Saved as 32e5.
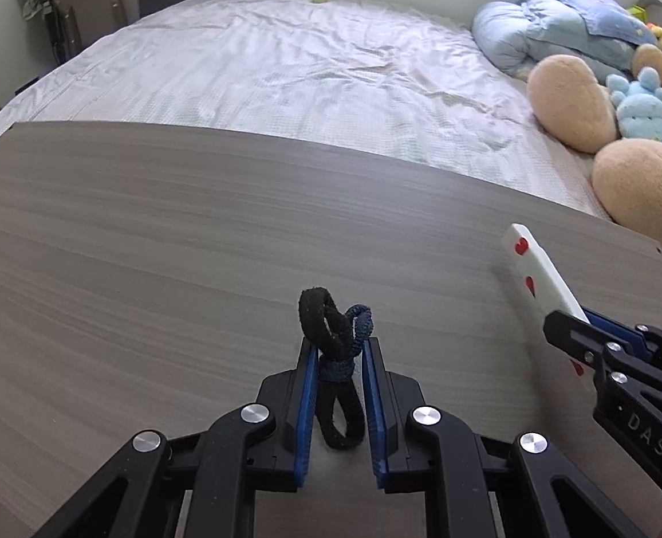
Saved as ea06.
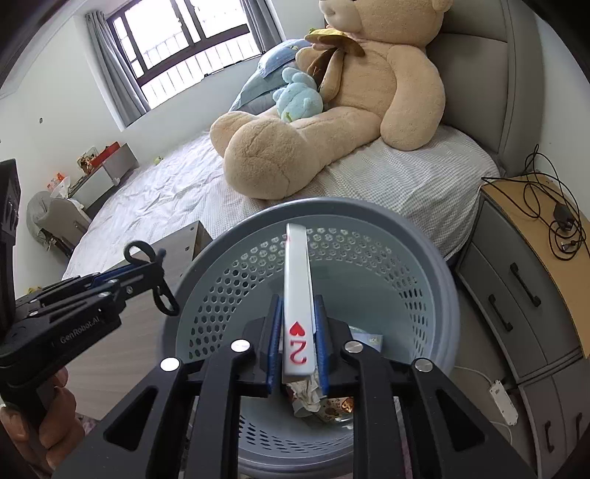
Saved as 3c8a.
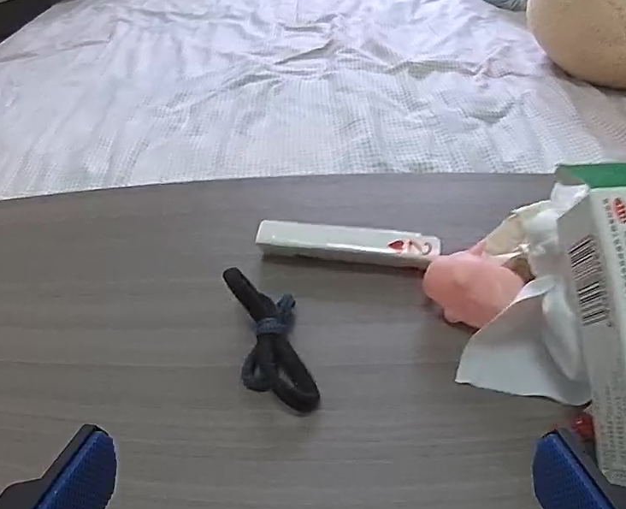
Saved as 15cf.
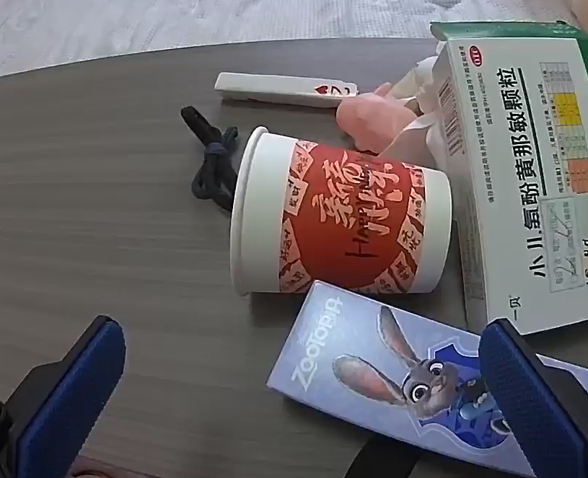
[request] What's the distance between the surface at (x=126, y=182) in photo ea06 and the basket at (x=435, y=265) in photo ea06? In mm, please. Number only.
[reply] 1868
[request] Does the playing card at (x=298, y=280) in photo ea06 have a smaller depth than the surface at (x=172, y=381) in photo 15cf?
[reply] Yes
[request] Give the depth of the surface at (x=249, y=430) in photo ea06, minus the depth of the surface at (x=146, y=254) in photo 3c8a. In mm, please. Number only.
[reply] -131
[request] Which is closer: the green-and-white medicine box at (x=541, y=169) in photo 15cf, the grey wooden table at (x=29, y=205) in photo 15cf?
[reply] green-and-white medicine box
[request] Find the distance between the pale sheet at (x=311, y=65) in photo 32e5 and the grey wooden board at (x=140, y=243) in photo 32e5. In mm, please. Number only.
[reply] 567
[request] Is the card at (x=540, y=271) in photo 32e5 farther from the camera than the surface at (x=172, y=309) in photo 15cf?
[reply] No
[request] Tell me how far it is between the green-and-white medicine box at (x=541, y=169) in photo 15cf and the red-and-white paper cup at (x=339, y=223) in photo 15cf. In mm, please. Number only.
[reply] 86
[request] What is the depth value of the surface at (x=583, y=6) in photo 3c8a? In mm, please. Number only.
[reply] 593
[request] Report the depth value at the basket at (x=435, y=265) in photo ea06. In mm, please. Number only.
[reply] 143
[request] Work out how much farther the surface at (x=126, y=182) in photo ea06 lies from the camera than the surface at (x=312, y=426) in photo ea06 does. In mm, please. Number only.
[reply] 1027
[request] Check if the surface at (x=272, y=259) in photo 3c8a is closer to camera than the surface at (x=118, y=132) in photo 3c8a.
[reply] Yes
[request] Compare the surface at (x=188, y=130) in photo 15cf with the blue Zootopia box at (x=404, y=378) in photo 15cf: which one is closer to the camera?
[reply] blue Zootopia box at (x=404, y=378) in photo 15cf
